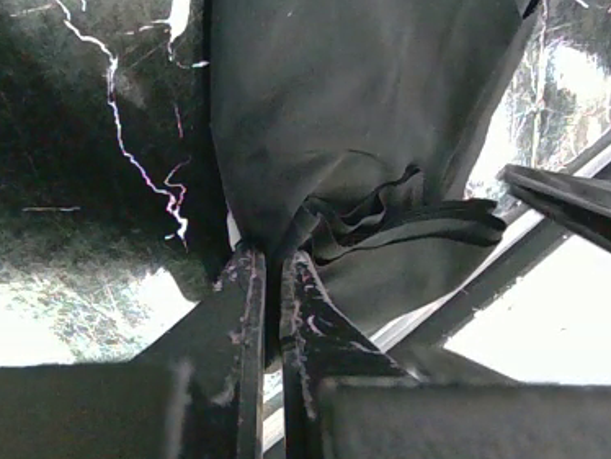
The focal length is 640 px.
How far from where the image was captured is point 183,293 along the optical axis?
5.78 inches

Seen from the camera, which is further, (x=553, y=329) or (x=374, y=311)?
(x=553, y=329)

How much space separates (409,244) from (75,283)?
0.265 ft

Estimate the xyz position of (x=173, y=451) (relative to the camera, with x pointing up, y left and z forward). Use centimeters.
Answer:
(-1.3, 0.8, 3.8)

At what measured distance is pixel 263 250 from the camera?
135mm

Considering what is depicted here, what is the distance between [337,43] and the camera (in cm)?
13.0

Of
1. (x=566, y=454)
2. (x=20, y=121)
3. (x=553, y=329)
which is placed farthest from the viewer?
(x=553, y=329)

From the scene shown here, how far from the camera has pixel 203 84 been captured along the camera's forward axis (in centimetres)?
11.9

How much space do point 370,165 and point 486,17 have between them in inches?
1.84

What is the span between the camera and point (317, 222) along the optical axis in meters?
0.14

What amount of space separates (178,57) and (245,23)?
0.046 feet

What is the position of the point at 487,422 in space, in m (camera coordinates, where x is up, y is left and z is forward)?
(-0.010, -0.009, 0.034)

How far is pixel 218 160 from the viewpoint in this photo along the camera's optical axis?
5.05 inches

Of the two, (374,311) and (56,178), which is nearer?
(56,178)

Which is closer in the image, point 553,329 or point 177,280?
point 177,280

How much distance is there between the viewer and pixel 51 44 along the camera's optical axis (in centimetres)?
9.8

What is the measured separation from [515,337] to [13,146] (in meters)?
0.23

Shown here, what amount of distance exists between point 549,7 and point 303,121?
0.09 metres

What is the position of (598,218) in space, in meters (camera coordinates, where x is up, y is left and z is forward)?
(0.003, -0.065, 0.144)

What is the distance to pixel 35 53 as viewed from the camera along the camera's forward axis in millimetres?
97

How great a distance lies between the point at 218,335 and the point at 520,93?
13.6 cm

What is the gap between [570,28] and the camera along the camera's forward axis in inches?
7.29

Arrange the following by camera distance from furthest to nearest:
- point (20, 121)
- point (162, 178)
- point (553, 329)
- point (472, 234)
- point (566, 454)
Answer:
point (553, 329)
point (472, 234)
point (162, 178)
point (20, 121)
point (566, 454)
